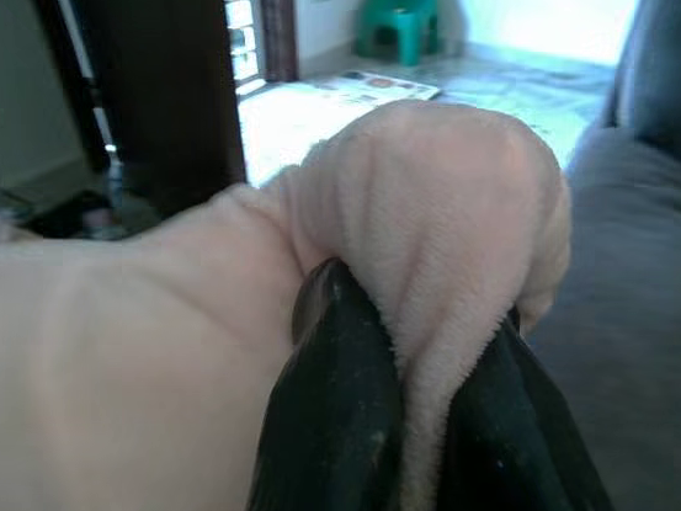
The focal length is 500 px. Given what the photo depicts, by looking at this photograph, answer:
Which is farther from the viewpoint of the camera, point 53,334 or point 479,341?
point 53,334

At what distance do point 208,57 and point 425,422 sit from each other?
2.800ft

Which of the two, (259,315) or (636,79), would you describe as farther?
(636,79)

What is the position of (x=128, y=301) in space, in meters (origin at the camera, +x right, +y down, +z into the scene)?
(-0.046, 0.010, 0.110)

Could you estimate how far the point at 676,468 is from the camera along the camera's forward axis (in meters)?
0.273

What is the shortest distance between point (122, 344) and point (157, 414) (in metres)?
0.017

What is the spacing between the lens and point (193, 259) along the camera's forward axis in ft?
0.384

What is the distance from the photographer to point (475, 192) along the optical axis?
0.068m

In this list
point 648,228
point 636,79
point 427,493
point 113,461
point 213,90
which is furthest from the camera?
point 213,90

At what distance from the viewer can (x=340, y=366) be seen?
0.197ft

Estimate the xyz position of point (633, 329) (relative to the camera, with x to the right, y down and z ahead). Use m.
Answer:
(0.211, 0.053, 0.350)

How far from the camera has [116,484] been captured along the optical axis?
90mm

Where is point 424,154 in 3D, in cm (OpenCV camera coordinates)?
(1.2, -1.5, 7.1)

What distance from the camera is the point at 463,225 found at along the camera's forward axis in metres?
0.066

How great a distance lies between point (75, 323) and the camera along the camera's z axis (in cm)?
10.5

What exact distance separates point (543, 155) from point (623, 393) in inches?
11.51

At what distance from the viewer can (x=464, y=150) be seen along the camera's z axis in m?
0.071

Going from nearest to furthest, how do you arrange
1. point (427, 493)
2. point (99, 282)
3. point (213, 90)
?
point (427, 493), point (99, 282), point (213, 90)

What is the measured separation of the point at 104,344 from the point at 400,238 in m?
0.069

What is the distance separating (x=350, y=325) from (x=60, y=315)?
72 mm

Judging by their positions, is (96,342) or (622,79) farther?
(622,79)

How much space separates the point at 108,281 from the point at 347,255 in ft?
0.216

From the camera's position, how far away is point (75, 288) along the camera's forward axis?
11.2 centimetres
